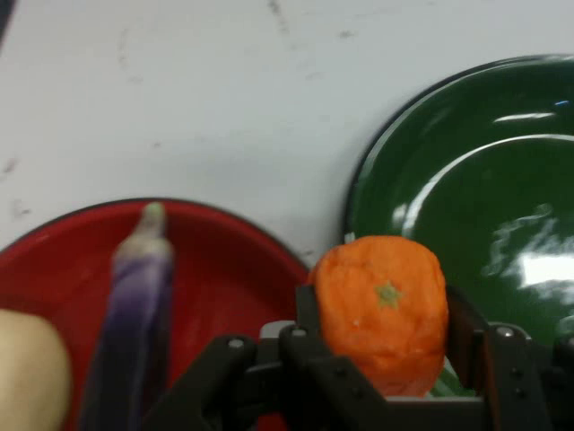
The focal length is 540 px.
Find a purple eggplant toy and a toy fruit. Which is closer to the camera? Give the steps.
Purple eggplant toy: pixel (135, 306), depth ≈ 26.7 cm
Toy fruit: pixel (385, 310), depth ≈ 16.0 cm
Comparison: 16.0 < 26.7
Closer to the camera: toy fruit
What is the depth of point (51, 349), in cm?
26.8
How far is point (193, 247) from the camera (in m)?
0.299
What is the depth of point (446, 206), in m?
0.296
